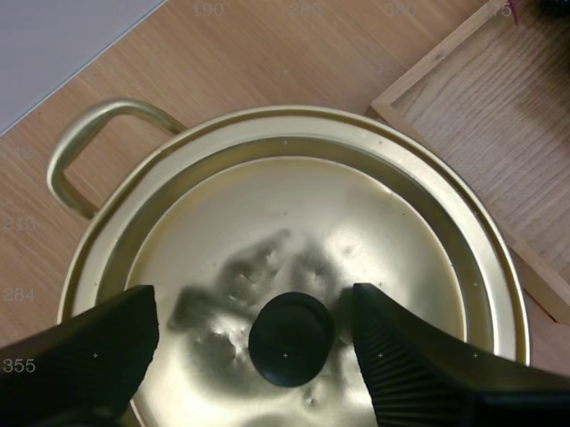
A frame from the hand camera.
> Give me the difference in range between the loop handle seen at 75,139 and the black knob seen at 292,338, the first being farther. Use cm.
2.1
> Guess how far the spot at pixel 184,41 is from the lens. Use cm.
22.0
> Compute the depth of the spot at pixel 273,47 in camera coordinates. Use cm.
21.8
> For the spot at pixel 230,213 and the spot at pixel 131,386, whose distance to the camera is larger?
spot at pixel 230,213
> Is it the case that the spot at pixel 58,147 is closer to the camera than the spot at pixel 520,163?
yes
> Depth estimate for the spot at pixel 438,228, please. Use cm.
13.2
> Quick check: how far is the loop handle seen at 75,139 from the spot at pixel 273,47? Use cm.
14.1
